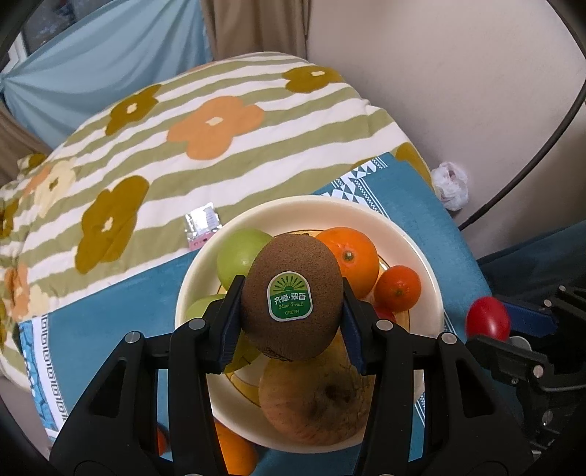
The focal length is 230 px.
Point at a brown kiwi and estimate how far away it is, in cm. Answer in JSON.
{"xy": [290, 293], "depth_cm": 8.6}
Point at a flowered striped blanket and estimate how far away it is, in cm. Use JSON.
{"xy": [204, 124], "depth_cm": 57.2}
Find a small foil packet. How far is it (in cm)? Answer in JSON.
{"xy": [201, 223], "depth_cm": 42.4}
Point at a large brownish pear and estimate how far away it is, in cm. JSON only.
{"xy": [315, 399], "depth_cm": 8.6}
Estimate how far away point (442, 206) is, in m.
0.210
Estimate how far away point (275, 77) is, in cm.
70.7
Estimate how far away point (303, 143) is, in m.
0.522
